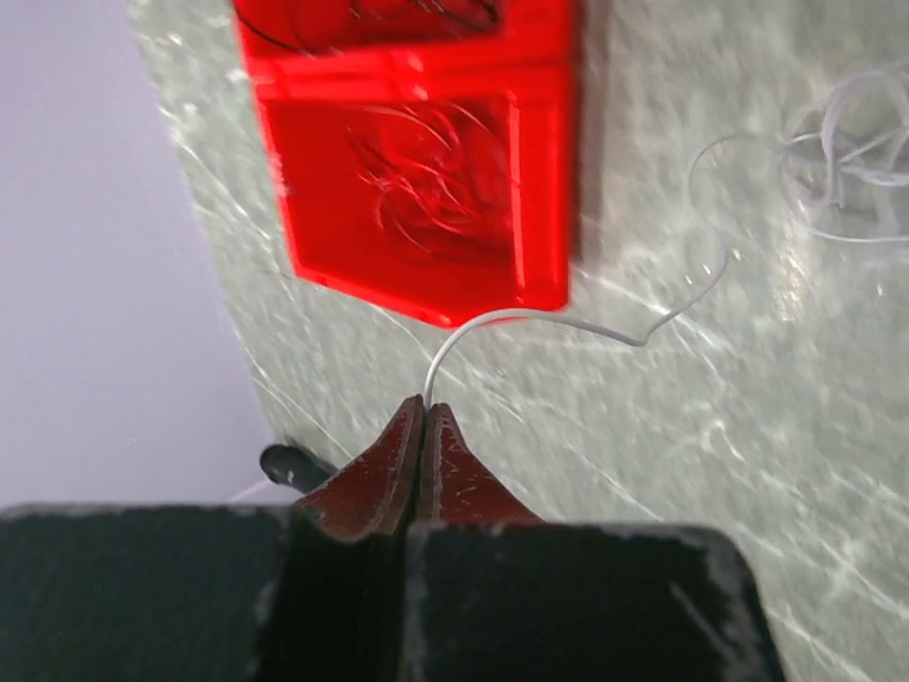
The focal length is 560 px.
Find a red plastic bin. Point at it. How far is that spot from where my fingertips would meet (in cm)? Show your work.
Where the fingertips would meet: at (430, 411), depth ≈ 14.9 cm
Red plastic bin: at (443, 276), depth ≈ 32.4 cm
Forward = object depth - fingertip depth = 32.4 - 14.9 = 17.5 cm
Right of the fingertips ≈ 0.1 cm
Down from the fingertips ≈ -5.7 cm
Total distance = √(forward² + right² + down²) = √(17.5² + 0.1² + (-5.7)²) = 18.4 cm
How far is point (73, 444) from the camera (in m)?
0.61
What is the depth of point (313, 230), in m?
0.36
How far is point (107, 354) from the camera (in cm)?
61.2
